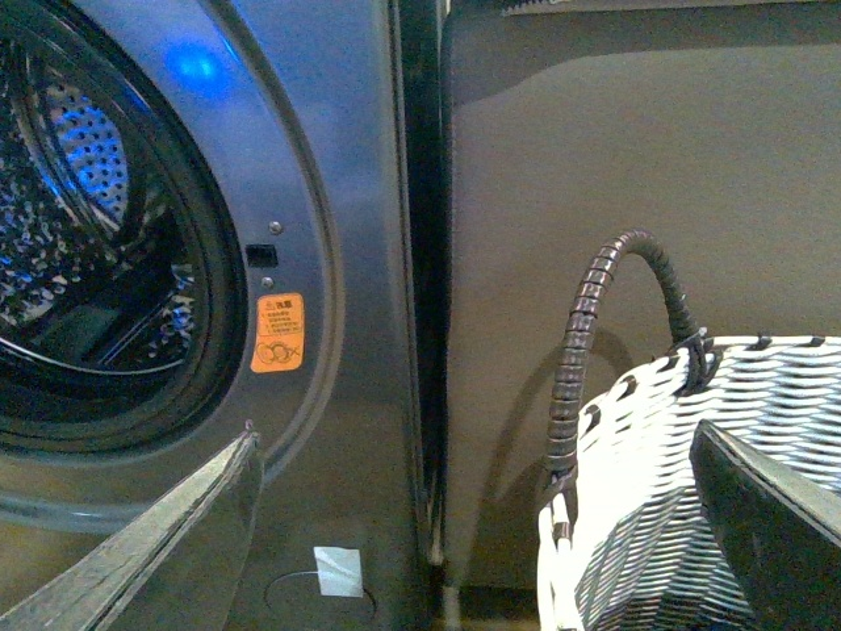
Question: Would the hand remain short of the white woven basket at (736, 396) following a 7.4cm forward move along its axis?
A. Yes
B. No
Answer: A

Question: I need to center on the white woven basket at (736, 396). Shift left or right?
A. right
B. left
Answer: A

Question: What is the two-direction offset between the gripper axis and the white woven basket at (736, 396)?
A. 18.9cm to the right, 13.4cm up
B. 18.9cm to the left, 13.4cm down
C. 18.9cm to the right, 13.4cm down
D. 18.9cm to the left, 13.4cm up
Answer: C

